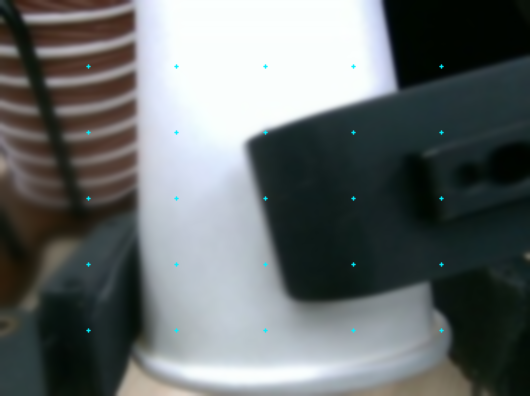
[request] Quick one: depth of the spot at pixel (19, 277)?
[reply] 0.191 meters
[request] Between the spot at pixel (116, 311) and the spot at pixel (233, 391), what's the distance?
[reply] 0.025 meters
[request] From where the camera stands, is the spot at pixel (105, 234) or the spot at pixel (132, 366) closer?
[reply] the spot at pixel (105, 234)
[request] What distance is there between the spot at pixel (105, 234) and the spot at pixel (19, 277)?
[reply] 0.141 meters
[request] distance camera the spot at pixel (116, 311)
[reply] 0.071 meters
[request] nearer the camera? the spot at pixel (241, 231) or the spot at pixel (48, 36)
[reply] the spot at pixel (241, 231)
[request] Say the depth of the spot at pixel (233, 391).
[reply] 0.063 meters
